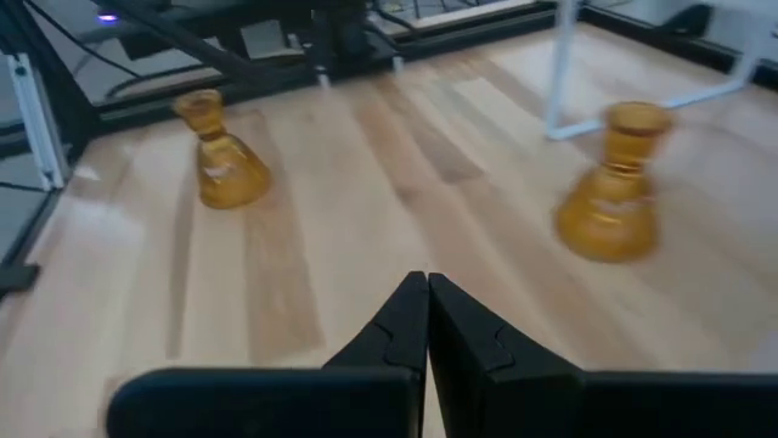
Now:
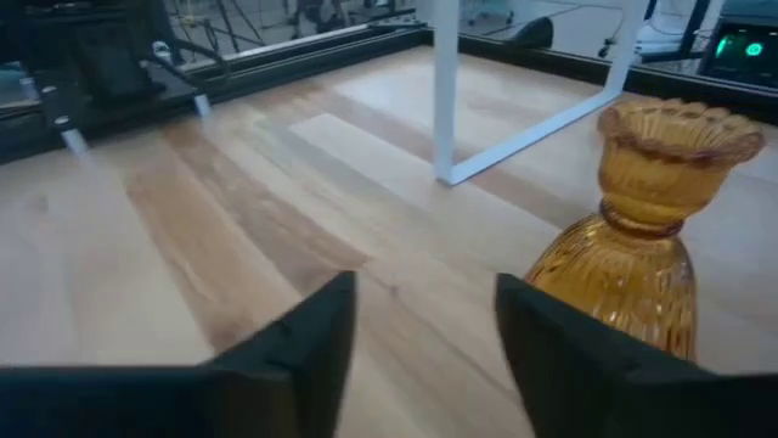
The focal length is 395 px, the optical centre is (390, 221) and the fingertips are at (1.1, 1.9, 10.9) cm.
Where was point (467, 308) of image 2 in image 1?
[534, 206]
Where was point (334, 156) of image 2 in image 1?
[479, 109]
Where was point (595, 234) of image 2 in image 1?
[597, 169]
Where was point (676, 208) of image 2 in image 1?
[633, 157]
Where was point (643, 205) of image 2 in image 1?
[617, 154]
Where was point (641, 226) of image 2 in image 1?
[619, 166]
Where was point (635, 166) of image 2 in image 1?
[614, 134]
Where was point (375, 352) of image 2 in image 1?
[477, 214]
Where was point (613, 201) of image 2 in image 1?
[606, 151]
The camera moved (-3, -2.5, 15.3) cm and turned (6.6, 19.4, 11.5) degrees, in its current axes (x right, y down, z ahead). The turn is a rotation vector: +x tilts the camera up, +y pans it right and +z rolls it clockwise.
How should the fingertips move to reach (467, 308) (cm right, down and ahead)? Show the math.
Match in image 1: (534, 206)
Lens distortion: small
Corrected for the turn = (534, 206) rotated by (-6.6, -19.4, -11.5) degrees = (394, 237)
Parallax in x = 394 - 467 = -73 px
Pixels from centre = 394 - 390 = 4 px
Depth = (focal length · move right - pixels from centre · move ahead) / parallax = (395 · (-3) - 4 · 15.3) / (-73) = (-1185 - 61.2) / (-73) = -1246.2 / (-73) = 17.1 cm
Right of the camera = (x - centre x) · depth / focal length = (467 - 390) · 17.1 / 395 = 3.3 cm
Down from the camera = (y - centre y) · depth / focal length = (308 - 221) · 17.1 / 395 = 3.8 cm
Offset = (right, down, depth) - fingertips = (3.3, 3.8, 17.1) - (1.1, 1.9, 10.9) = (2.2, 1.9, 6.2) cm
If I closed now, would that point be between the fingertips? no
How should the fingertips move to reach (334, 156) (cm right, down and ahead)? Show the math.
Match in image 1: (479, 109)
Lens distortion: small
Corrected for the turn = (479, 109) rotated by (-6.6, -19.4, -11.5) degrees = (325, 156)
Parallax in x = 325 - 334 = -9 px, too small to triangulate
Estimated depth ≈ 29.1 cm
Right of the camera = (x - centre x) · depth / focal length = (334 - 390) · 29.1 / 395 = -4.1 cm
Down from the camera = (y - centre y) · depth / focal length = (156 - 221) · 29.1 / 395 = -4.8 cm
Offset = (right, down, depth) - fingertips = (-4.1, -4.8, 29.1) - (1.1, 1.9, 10.9) = (-5.2, -6.7, 18.2) cm
If I closed now, would that point be between the fingertips? no
